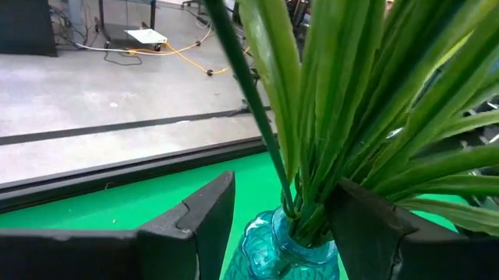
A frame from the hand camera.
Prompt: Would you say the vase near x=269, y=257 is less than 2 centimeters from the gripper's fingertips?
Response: no

